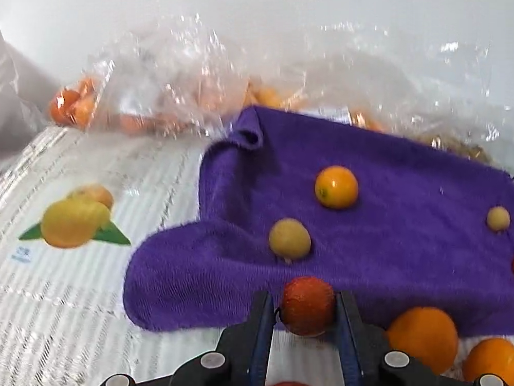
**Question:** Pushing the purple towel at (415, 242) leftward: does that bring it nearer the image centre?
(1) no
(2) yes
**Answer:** (2)

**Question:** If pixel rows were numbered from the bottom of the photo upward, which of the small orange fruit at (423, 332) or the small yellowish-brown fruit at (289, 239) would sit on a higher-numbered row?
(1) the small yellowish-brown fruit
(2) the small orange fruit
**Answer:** (1)

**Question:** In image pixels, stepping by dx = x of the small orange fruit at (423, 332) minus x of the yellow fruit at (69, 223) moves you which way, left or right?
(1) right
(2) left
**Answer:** (1)

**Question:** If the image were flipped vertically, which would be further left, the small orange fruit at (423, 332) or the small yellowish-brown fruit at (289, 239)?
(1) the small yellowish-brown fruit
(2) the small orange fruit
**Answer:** (1)

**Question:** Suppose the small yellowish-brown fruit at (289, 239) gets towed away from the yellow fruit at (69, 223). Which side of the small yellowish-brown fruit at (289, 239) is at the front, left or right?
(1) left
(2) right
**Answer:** (2)

